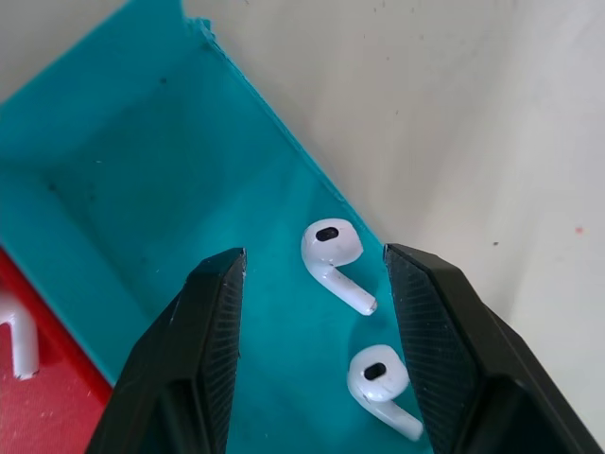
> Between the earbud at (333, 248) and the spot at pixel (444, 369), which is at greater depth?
The earbud at (333, 248)
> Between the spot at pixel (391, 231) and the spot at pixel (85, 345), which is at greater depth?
The spot at pixel (391, 231)
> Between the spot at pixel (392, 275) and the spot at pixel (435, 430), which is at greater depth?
The spot at pixel (392, 275)
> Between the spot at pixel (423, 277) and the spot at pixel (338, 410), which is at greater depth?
The spot at pixel (338, 410)
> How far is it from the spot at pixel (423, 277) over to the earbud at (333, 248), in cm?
3.3 centimeters
